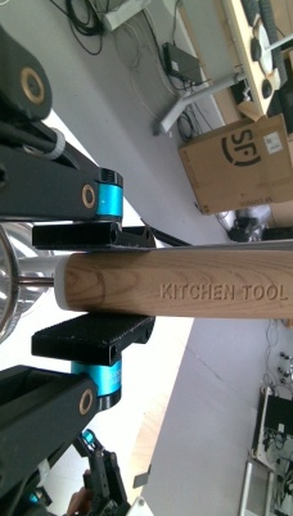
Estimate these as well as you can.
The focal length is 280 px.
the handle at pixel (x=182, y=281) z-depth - 0.08 meters
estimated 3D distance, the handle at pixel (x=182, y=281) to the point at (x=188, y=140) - 2.07 meters
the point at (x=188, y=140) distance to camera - 1.96 meters
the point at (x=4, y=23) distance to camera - 1.01 meters
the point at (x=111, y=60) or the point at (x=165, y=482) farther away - the point at (x=165, y=482)
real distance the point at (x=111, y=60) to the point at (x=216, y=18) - 0.59 meters
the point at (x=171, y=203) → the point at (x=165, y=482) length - 1.70 meters
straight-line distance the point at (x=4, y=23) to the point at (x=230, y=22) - 0.87 meters
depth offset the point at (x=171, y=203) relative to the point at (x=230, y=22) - 0.68 meters
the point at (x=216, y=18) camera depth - 1.42 meters
